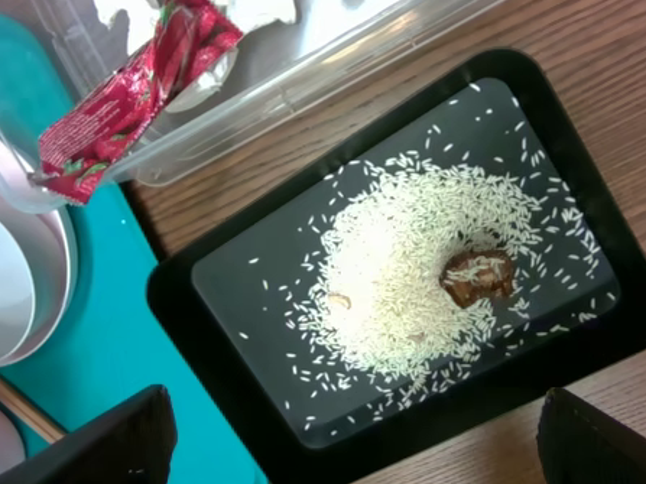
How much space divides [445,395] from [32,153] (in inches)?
11.21

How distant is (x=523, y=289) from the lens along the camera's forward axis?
0.953 feet

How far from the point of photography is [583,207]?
27.3 centimetres

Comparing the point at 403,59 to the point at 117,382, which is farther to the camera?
the point at 117,382

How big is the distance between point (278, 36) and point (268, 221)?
0.384 ft

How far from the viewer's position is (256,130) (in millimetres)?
292

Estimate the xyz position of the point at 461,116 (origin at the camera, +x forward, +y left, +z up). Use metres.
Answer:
(0.278, -0.084, 0.076)

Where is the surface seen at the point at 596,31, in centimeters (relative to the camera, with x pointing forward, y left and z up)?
(25.4, -15.5, 12.0)

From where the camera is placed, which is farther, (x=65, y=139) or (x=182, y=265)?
(x=182, y=265)

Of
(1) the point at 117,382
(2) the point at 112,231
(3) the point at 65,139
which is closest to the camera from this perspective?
(3) the point at 65,139

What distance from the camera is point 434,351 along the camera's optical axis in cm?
31.2

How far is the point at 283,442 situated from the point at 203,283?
13.0 cm

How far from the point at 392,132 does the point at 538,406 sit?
20.7 cm

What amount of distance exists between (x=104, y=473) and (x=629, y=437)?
0.08 meters

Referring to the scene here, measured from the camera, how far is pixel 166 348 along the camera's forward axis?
359 millimetres

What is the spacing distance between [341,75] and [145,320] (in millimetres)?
226

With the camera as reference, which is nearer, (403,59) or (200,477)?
(403,59)

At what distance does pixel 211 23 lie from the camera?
0.874ft

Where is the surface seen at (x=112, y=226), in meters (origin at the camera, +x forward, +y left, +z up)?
(0.347, 0.151, 0.011)

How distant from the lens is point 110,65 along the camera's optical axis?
0.32m

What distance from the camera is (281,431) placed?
1.138 feet

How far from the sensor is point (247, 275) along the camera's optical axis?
0.33 metres

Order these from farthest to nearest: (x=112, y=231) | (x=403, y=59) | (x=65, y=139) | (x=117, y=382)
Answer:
(x=117, y=382) → (x=112, y=231) → (x=403, y=59) → (x=65, y=139)
